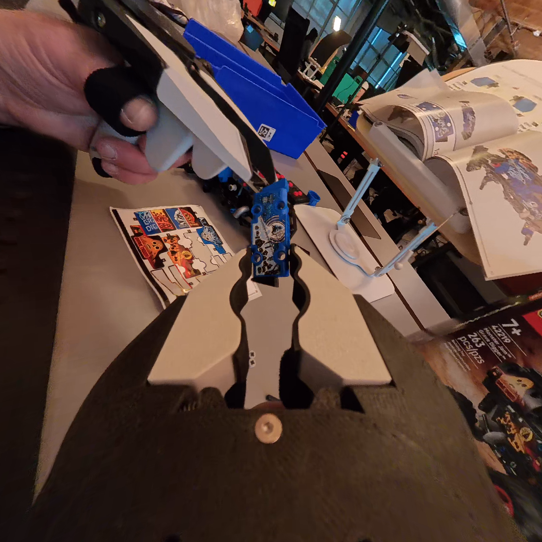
**Report the depth value at the surface at <282, 241>.**
Roughly 137 millimeters

**I'm checking: the surface at <181, 285> further than 400 millimeters from the camera? (Y/N)**
N

**Measure the sticker sheet at pixel <176, 234> to the blue printed panel at pixel <271, 234>, straight line.**
Roughly 154 millimeters

**Compute the depth of the blue printed panel at pixel <271, 234> in camera coordinates.**
Roughly 139 millimeters

**camera to the blue bin at pixel <264, 102> distance pls**
Roughly 445 millimeters

